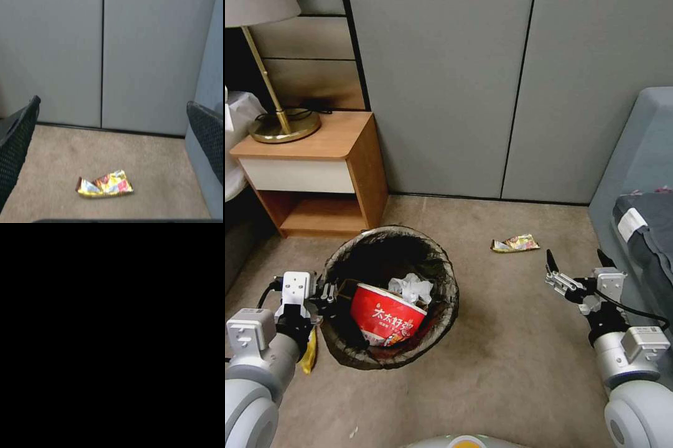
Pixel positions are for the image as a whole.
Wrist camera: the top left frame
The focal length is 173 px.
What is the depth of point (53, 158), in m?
0.738
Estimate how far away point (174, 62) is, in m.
0.715
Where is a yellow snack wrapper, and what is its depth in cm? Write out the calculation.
Position in the image: (105, 185)
Edges: (76, 190), (128, 181)
Size in the image = √((128 − 76)² + (190 − 181)²) = 53 px
True size ≈ 18.8 cm
Depth = focal length × true size ÷ size in the image = 173 × 18.8 ÷ 53 = 61.4 cm
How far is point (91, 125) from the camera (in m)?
0.877
